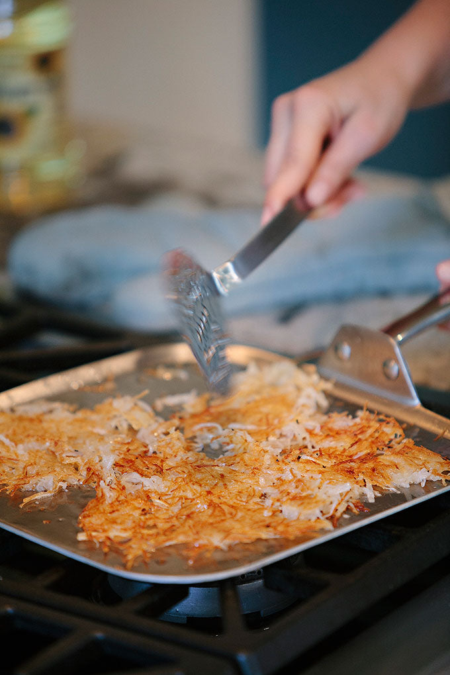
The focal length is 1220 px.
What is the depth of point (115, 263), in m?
1.198
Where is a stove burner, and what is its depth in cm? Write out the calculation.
Pixel: (211, 597)
Edges: (114, 592), (296, 599)
Size in the image = √((296 − 114)² + (599 − 592)²) = 182 px
Actual size ≈ 11.7 cm
Distance = focal length × actual size ÷ size in the image = 1220 × 11.7 ÷ 182 = 78.4 cm
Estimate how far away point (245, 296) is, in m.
1.200
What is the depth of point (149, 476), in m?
0.849
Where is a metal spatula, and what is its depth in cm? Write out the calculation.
Pixel: (218, 283)
Edges: (189, 344), (298, 197)
Size in the image = √((298 − 189)² + (344 − 197)²) = 183 px
Actual size ≈ 14.1 cm
Distance = focal length × actual size ÷ size in the image = 1220 × 14.1 ÷ 183 = 94.0 cm
